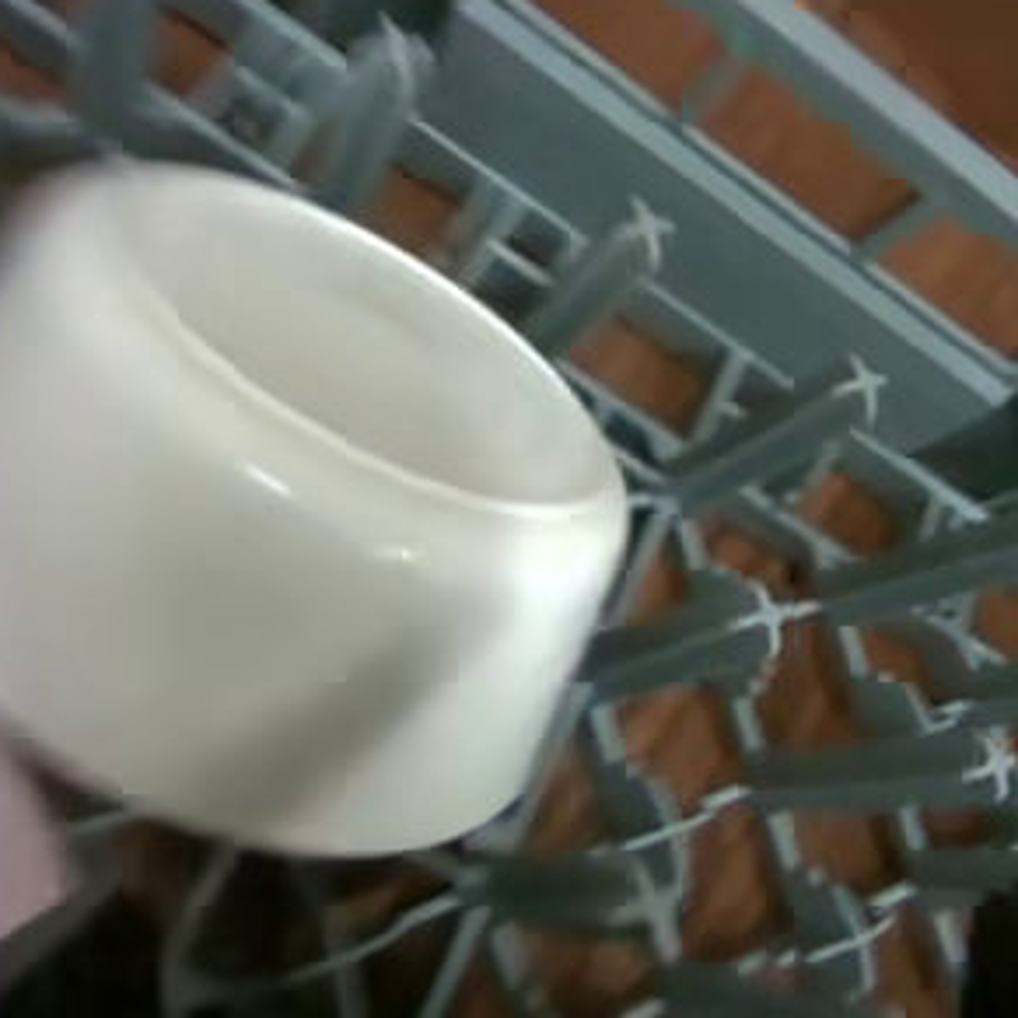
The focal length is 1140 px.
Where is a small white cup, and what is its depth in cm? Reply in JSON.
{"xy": [257, 512], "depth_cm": 14.0}
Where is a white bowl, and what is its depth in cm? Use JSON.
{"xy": [327, 617], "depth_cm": 14.5}
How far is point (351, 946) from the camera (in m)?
0.228
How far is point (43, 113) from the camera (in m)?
0.244
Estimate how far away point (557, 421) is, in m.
0.180
